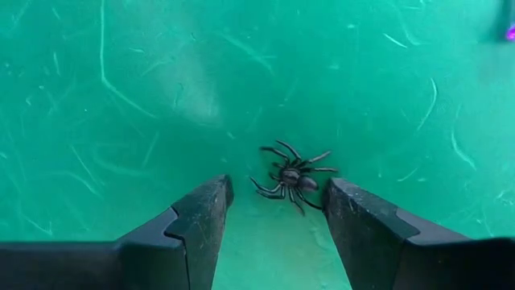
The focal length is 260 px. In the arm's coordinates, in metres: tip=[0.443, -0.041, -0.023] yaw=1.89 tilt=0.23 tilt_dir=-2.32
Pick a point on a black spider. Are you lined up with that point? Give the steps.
Black spider: pixel (291, 179)
Going straight down, the gripper lands at: (281, 188)
Gap right in the image ≈ 0.003 m
Gap up in the image ≈ 0.007 m
Image right, in the arm's axes = (cos(yaw), sin(yaw)) = (cos(1.89), sin(1.89)) = (-0.314, 0.949)
Image up, in the arm's axes = (-sin(yaw), cos(yaw)) = (-0.949, -0.314)
Move = gap right × image right + gap up × image up = 0.003 × (-0.314, 0.949) + 0.007 × (-0.949, -0.314) = (-0.008, 0.001) m
New position = tip + move = (0.443, -0.041) + (-0.008, 0.001) = (0.435, -0.040) m
Distance to move = √((-0.008)² + 0.001²) = 0.008 m
Lined up (within 0.02 m)? 0.008 < 0.02, so yes
